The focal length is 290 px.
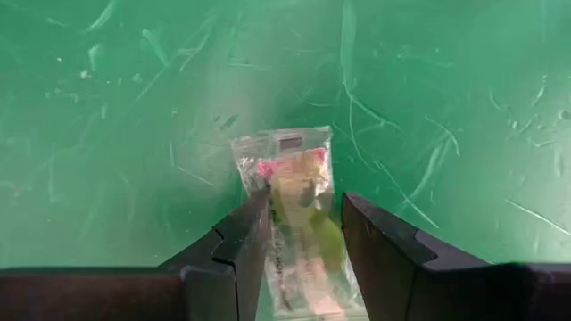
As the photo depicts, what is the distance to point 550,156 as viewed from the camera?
117mm

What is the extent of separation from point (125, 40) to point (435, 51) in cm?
12.3

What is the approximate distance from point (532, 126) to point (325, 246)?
9.7 cm

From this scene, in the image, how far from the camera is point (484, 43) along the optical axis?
4.52 inches

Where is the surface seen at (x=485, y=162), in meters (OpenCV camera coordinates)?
(0.082, 0.002, 0.117)

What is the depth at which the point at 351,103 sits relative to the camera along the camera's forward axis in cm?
11.5

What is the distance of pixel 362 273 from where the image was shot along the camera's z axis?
86 millimetres

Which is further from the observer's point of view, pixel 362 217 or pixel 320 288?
pixel 320 288

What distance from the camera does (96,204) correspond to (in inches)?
4.53

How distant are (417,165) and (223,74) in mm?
85

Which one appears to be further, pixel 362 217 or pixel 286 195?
pixel 286 195

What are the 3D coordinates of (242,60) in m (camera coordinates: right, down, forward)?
(-0.016, -0.038, 0.114)

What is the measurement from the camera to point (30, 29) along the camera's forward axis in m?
0.11

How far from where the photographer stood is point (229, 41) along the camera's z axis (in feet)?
0.37

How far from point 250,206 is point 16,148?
100 millimetres

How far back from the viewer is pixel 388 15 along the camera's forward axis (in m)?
0.11

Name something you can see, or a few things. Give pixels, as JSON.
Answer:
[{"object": "clear-greenish wrapped candy", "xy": [285, 169]}]
